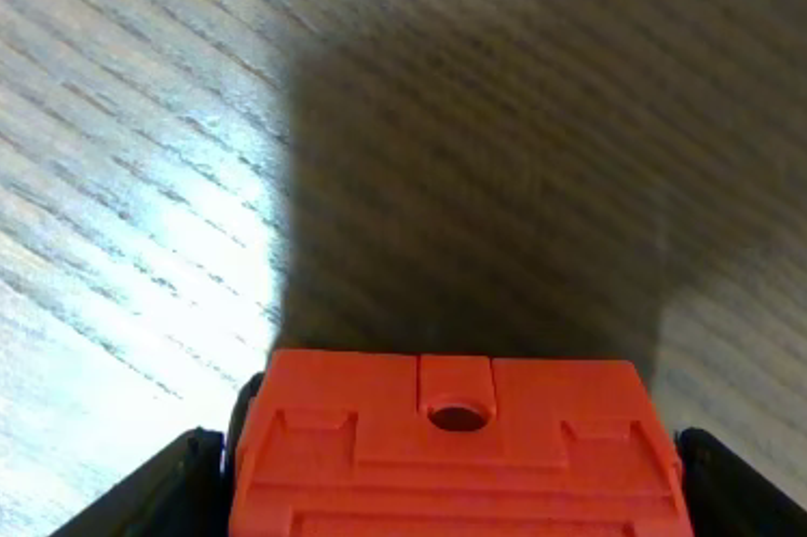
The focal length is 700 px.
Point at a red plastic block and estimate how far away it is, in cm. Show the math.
Location: (462, 479)
Opposite edges: (238, 479), (678, 479)
Size in pixels = 678 - 238 = 440 px
True size: about 4.8 cm
Distance from the camera = focal length * true size / size in pixels = 700 * 4.8 / 440 = 7.6 cm
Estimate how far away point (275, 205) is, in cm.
11.2
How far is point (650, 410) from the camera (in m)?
0.09
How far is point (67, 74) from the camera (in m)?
0.11
